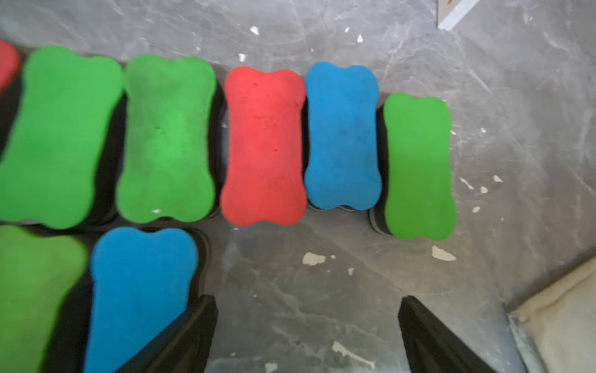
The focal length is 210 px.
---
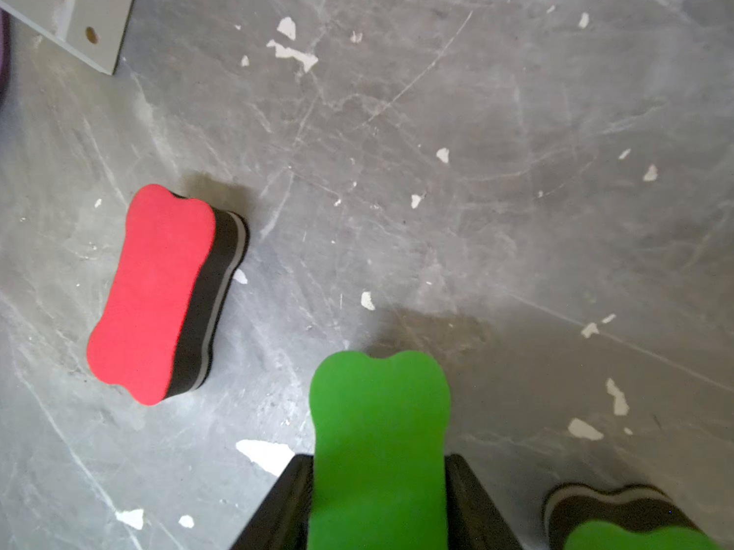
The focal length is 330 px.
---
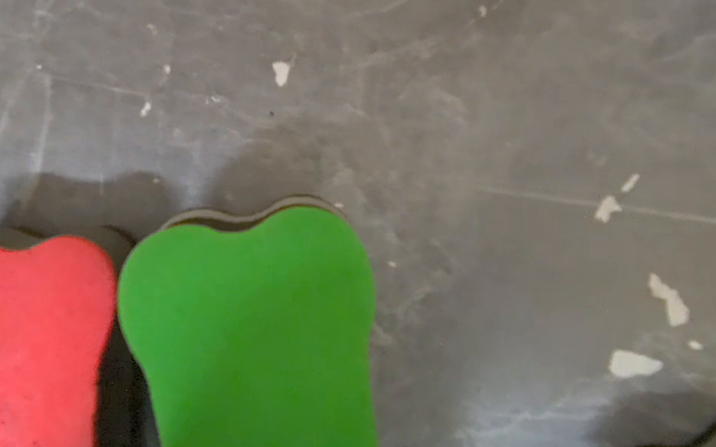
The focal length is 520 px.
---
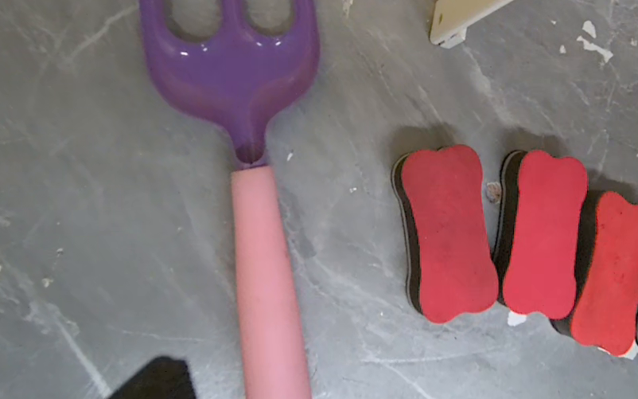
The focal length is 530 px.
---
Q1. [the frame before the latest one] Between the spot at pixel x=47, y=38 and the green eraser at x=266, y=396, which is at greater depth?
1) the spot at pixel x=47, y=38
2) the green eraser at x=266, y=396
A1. 1)

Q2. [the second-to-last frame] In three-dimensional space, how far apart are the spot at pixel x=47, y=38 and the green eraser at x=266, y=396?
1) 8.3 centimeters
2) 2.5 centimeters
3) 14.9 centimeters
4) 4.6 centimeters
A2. 1)

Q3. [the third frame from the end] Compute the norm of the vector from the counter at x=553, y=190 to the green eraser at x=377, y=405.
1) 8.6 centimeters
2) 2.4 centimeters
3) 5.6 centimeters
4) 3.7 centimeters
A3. 1)

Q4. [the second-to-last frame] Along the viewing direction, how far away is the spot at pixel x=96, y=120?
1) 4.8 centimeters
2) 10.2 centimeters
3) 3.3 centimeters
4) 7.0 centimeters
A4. 2)

